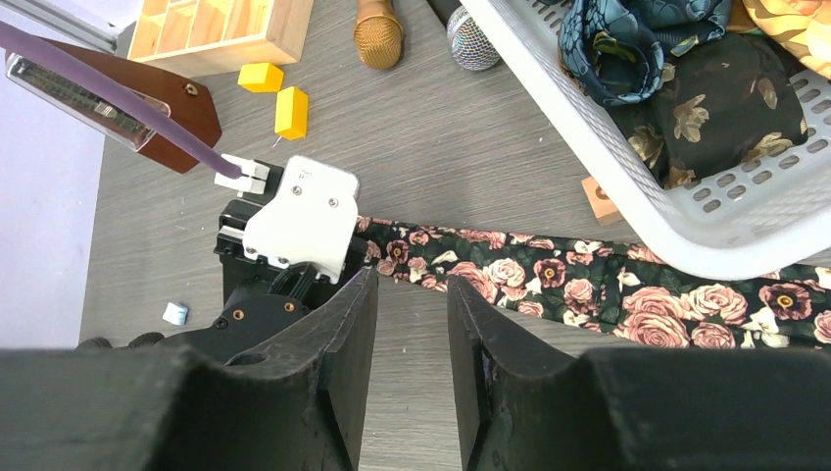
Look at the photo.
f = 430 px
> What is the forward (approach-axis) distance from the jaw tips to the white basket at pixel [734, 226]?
0.089 m
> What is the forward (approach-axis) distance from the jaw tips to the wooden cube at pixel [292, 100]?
0.327 m
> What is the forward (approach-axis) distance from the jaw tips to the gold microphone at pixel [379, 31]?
0.317 m
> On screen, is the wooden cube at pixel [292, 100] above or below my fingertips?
above
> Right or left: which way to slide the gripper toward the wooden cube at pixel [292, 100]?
left
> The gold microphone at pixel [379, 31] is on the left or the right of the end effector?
left
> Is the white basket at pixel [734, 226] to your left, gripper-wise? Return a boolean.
false
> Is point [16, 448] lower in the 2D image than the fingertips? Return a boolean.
true
